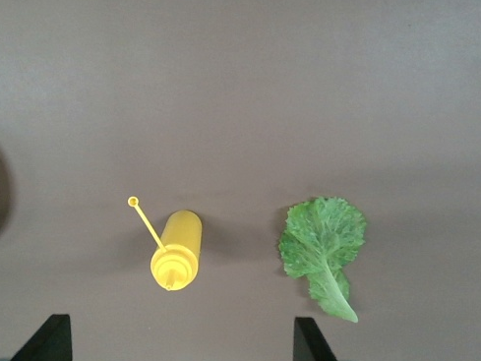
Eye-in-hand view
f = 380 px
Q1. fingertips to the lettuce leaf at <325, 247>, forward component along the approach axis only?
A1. Estimated 0.325 metres.

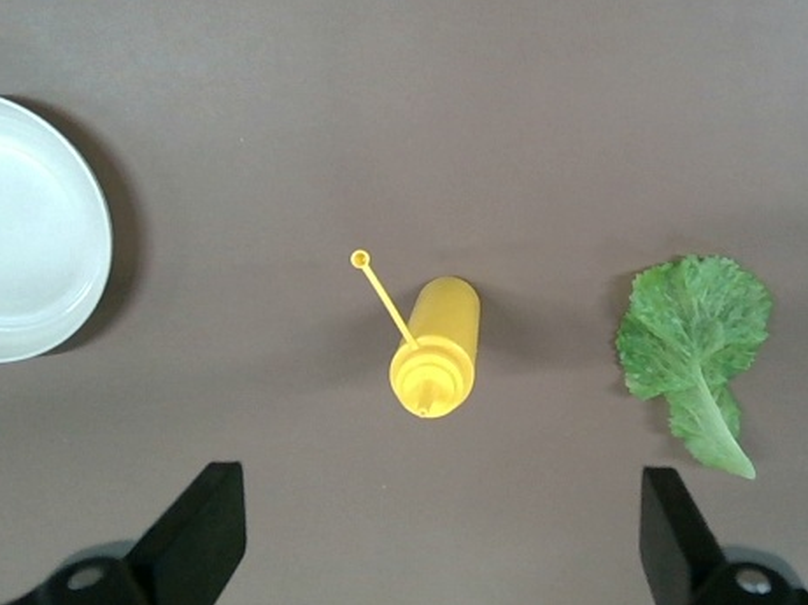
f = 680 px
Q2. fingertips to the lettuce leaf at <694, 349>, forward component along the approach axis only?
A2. Estimated 0.326 metres.

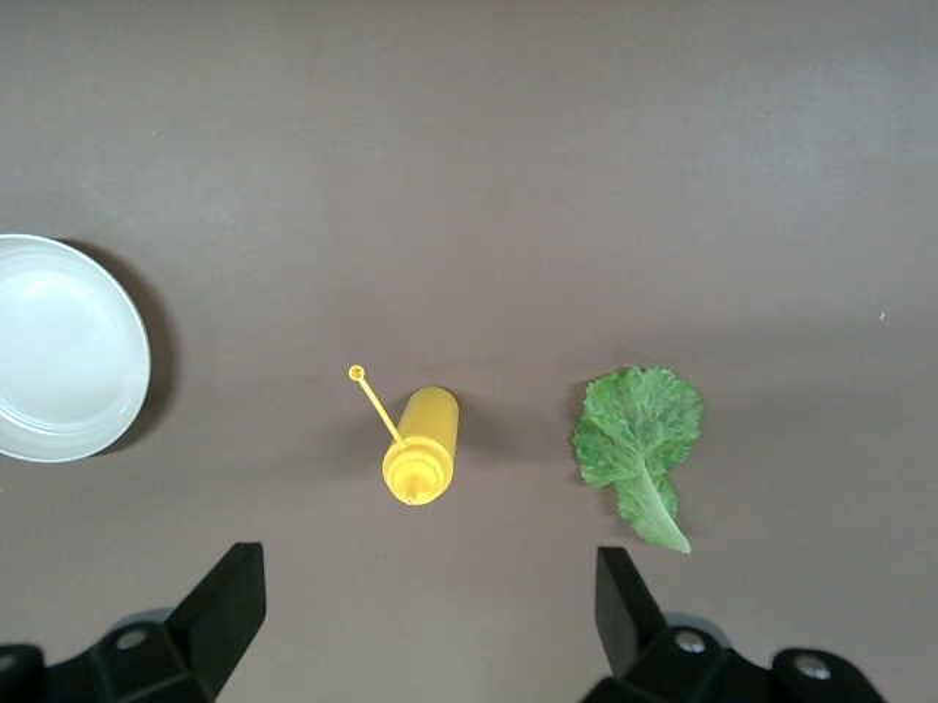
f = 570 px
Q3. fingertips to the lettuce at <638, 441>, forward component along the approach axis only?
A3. Estimated 0.326 metres.

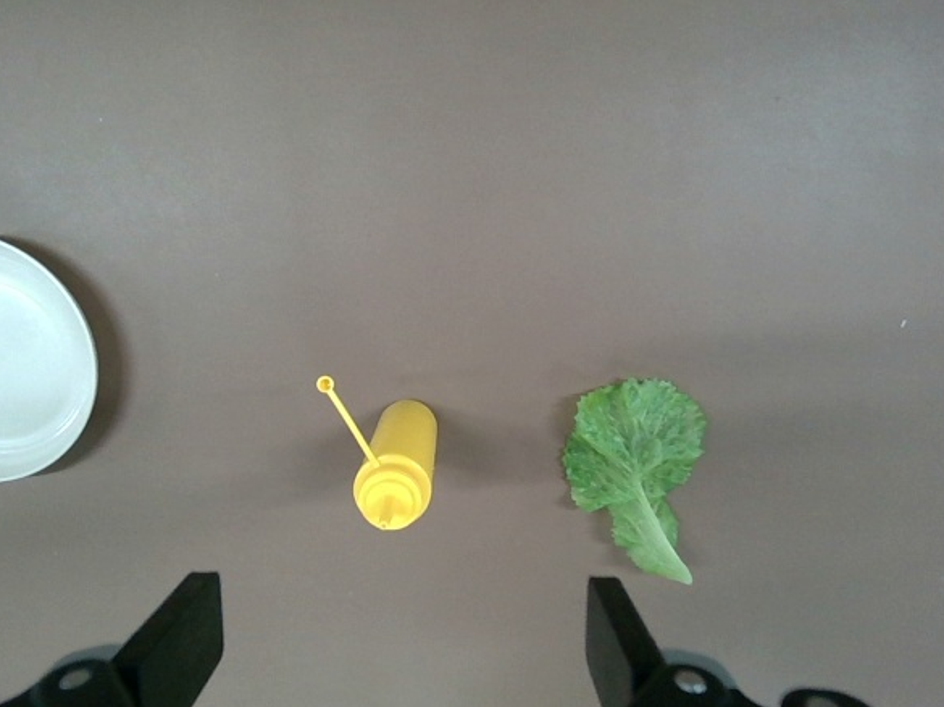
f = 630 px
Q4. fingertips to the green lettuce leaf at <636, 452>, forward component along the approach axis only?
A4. Estimated 0.326 metres.

